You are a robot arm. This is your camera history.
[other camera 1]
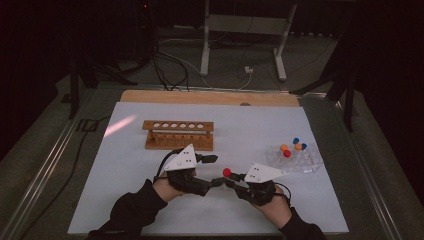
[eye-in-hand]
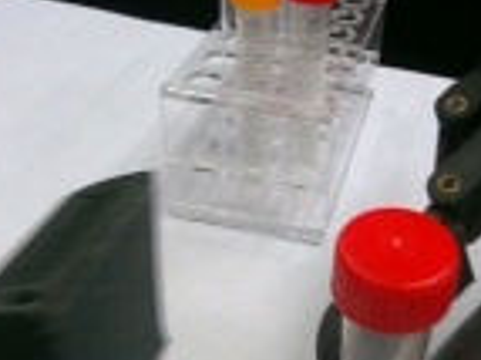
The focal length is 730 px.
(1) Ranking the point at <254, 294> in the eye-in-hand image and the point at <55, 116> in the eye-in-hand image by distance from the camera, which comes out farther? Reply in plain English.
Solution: Looks like the point at <55, 116> in the eye-in-hand image.
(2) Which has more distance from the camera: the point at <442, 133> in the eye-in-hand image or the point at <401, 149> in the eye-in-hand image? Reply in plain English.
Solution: The point at <401, 149> in the eye-in-hand image, it's more distant.
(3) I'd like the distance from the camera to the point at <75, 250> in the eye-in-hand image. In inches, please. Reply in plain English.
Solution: Roughly 3.4 inches from the viewpoint.
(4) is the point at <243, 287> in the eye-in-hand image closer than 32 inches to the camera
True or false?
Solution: true
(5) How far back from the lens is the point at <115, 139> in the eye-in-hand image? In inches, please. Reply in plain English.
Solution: It's roughly 17.0 inches from the lens.
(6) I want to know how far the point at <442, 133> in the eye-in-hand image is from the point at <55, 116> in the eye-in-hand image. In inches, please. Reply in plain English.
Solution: It comes to 12.6 inches.
